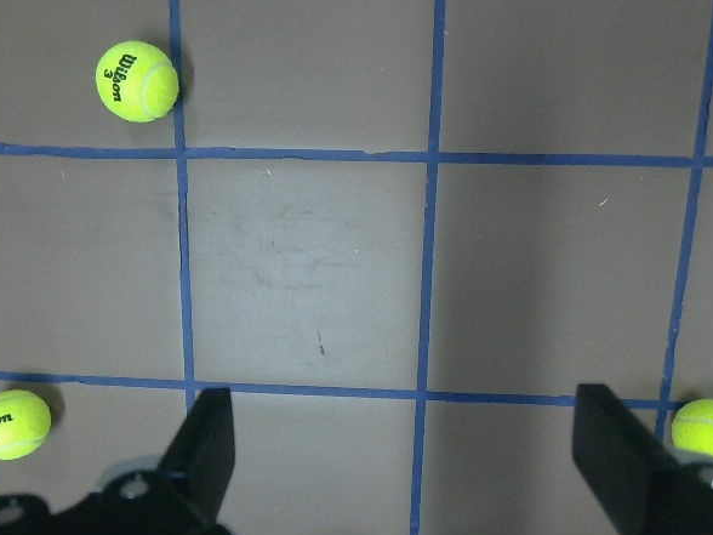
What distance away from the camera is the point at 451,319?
22.03 inches

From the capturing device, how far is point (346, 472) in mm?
603

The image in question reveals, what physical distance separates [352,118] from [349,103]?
13 millimetres

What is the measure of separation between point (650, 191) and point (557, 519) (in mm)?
351

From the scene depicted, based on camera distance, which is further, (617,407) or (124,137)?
(124,137)

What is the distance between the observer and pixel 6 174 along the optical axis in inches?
21.97

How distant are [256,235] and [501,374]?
0.28 metres

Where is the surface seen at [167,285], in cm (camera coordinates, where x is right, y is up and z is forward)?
(-18.9, -1.8, 57.2)

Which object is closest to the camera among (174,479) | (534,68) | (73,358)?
(174,479)

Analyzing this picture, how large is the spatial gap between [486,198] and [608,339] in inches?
7.24

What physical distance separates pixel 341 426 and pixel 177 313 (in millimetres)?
204

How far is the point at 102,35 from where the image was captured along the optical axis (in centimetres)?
52.3

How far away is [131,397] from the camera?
0.60 meters

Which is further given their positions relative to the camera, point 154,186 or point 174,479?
point 154,186

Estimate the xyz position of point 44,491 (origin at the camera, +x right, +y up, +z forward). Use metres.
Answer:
(-0.347, -0.249, 0.634)

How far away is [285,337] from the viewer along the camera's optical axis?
57.6 centimetres

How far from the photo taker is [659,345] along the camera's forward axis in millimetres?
550

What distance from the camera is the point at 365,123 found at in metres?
0.52

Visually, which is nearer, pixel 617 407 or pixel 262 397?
pixel 617 407

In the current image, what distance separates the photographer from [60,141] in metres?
0.55

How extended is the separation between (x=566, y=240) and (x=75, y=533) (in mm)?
508

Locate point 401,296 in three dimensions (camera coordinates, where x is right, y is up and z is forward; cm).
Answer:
(4.5, -2.9, 55.8)

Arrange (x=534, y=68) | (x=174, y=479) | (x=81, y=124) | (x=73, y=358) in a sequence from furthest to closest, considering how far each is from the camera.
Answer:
(x=73, y=358), (x=81, y=124), (x=534, y=68), (x=174, y=479)
